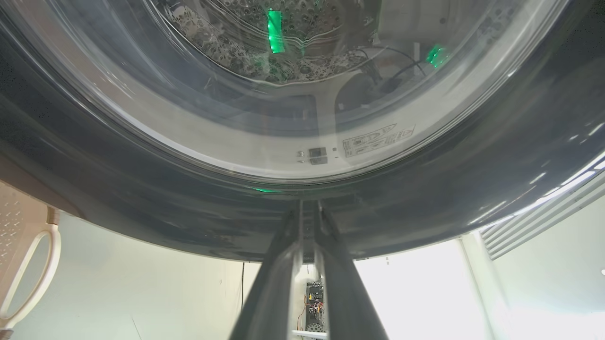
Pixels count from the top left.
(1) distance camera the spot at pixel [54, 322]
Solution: It's roughly 35.1 cm from the lens.
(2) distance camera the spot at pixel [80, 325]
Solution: It's roughly 39.2 cm from the lens.
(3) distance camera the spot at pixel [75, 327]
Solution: It's roughly 38.0 cm from the lens.
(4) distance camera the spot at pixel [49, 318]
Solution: It's roughly 34.8 cm from the lens.
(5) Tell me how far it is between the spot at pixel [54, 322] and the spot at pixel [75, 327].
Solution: About 3.9 cm, straight-line.
